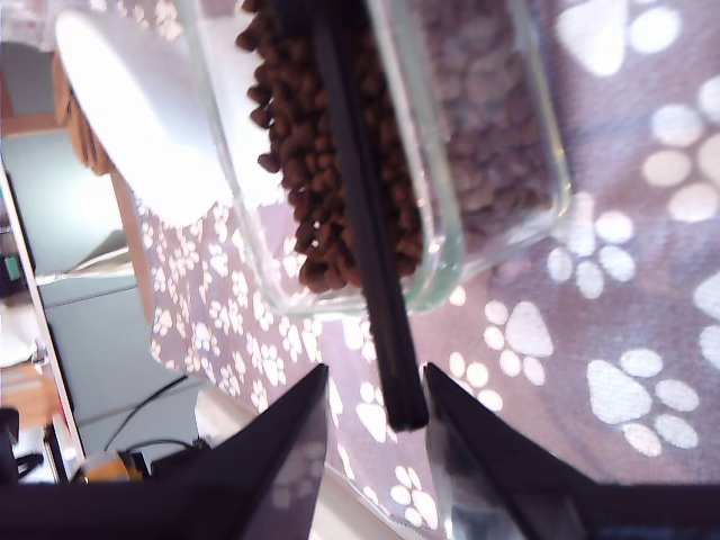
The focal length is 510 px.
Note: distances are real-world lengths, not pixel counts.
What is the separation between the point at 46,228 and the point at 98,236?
17.2 cm

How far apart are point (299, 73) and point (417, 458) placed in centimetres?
18.4

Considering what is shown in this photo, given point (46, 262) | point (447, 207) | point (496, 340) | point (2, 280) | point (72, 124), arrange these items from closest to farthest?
1. point (447, 207)
2. point (496, 340)
3. point (72, 124)
4. point (46, 262)
5. point (2, 280)

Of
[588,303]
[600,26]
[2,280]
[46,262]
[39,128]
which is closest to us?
[600,26]

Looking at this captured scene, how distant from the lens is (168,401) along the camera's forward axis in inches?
83.37

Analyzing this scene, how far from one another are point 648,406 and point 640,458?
0.018 meters

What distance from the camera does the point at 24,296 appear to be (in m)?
2.257

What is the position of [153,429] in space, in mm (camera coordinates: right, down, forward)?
(-877, 641, 2097)

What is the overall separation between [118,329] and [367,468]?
2039 millimetres

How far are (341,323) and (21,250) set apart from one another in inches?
79.97

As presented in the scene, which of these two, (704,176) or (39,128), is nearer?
(704,176)

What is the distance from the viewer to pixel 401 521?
0.900 ft

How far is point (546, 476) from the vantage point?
79 mm

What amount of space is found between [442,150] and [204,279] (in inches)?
16.54

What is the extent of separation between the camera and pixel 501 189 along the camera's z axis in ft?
0.424

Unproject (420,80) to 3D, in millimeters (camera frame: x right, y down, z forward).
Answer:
(11, -41, 108)

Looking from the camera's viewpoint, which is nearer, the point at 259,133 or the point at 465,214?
the point at 465,214

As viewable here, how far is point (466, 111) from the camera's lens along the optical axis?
4.89 inches

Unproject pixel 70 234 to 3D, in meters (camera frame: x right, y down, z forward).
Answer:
(-1.123, -0.144, 1.934)

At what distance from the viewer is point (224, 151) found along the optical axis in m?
0.201

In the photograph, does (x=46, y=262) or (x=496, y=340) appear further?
(x=46, y=262)

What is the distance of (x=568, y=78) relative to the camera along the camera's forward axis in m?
0.141

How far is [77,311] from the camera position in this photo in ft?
6.521
